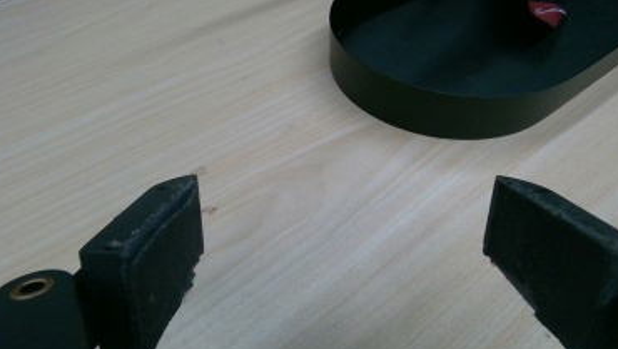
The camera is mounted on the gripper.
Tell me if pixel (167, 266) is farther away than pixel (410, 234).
No.
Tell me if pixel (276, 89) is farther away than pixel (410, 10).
No.
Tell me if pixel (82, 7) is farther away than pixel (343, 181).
Yes.
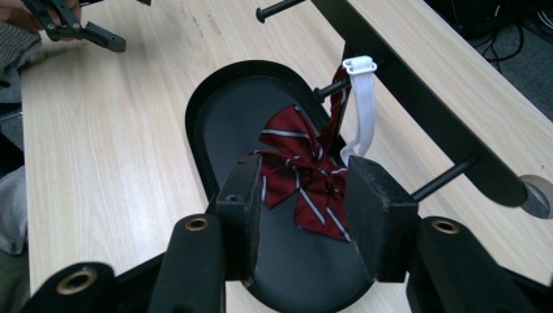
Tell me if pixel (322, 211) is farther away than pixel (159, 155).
No.
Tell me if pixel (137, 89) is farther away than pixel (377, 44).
Yes.
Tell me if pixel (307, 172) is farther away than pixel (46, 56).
No.
